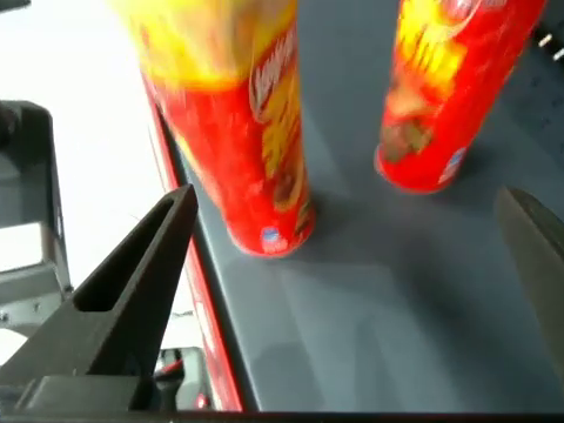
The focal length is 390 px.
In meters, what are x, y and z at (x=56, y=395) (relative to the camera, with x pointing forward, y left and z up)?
(0.065, 0.036, -0.030)

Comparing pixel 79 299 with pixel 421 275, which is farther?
pixel 421 275

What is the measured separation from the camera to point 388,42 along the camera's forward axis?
1.259 feet

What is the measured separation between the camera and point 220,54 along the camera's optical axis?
0.12m

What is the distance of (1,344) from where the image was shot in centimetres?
42.1

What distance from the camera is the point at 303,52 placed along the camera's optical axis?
1.292ft

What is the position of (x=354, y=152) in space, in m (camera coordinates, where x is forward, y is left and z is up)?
(0.323, -0.062, 0.051)

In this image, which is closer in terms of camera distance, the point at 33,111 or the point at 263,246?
the point at 263,246

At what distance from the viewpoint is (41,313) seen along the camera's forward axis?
17.55 inches

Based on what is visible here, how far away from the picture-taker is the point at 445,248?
0.897ft

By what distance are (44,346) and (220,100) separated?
0.307 ft

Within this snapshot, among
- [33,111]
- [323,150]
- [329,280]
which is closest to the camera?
[329,280]

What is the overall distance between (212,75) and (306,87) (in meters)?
0.26

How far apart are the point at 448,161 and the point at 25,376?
0.833 ft

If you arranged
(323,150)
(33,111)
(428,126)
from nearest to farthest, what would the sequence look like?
(428,126) → (323,150) → (33,111)

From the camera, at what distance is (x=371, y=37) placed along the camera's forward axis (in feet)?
1.28

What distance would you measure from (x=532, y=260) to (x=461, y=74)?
12.6 cm

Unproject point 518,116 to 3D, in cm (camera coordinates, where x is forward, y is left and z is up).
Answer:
(31.9, -20.9, 8.3)

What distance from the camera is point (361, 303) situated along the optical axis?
0.26 m

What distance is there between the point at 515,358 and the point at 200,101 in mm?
243

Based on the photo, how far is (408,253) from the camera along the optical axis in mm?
275

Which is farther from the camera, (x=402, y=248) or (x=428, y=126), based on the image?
(x=402, y=248)

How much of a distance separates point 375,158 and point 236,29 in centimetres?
22.1
